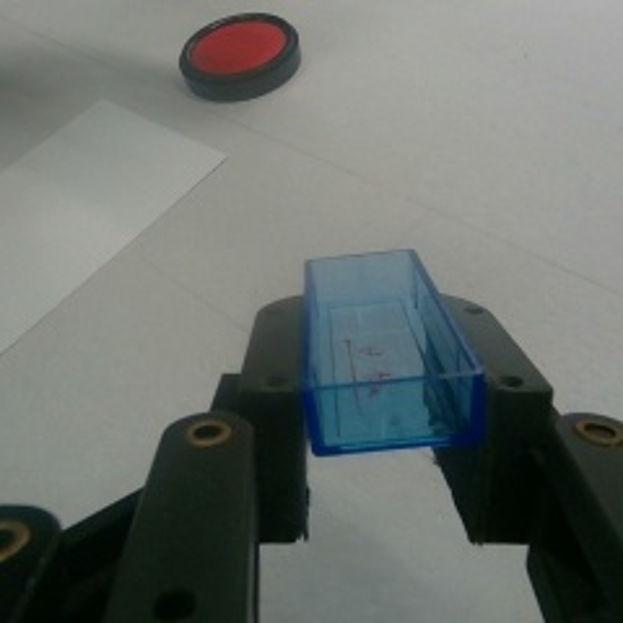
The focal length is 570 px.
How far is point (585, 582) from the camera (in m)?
0.061
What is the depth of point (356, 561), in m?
0.166
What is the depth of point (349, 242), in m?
0.237
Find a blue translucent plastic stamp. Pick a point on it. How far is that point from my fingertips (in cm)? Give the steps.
Where the fingertips would meet: pixel (362, 343), depth ≈ 11.2 cm
Blue translucent plastic stamp: pixel (393, 369), depth ≈ 8.4 cm
Forward = object depth - fingertip depth = 8.4 - 11.2 = -2.8 cm
Right of the fingertips ≈ 0.2 cm
Down from the fingertips ≈ 0.2 cm
Distance = sqrt(forward^2 + right^2 + down^2) = sqrt((-2.8)^2 + 0.2^2 + 0.2^2) = 2.8 cm
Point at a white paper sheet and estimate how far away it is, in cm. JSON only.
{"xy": [3, 255], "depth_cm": 26.4}
